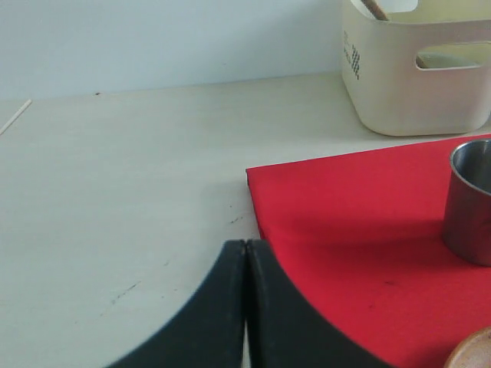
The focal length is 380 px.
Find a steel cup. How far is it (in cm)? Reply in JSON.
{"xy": [471, 201], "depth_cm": 27.3}
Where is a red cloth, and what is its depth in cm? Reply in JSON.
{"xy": [354, 231], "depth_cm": 33.9}
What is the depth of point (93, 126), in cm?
57.2
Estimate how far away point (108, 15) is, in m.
0.596
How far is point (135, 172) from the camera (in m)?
0.466
